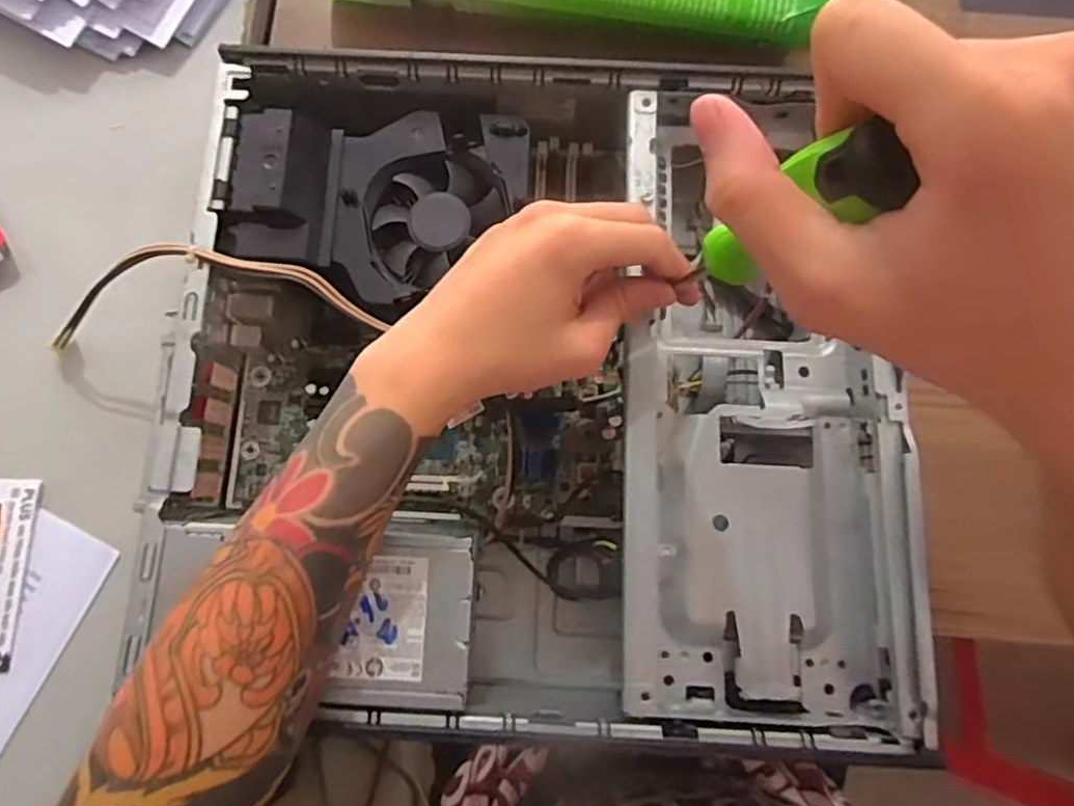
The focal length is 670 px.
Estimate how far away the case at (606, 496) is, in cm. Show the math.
Edge pixels: (146, 470), (921, 465)
True span ≈ 43.8 cm
Span in the image = √((921 − 146)² + (470 − 465)²) = 775 px
Depth = focal length × true span ÷ span in the image = 670 × 43.8 ÷ 775 = 37.9 cm
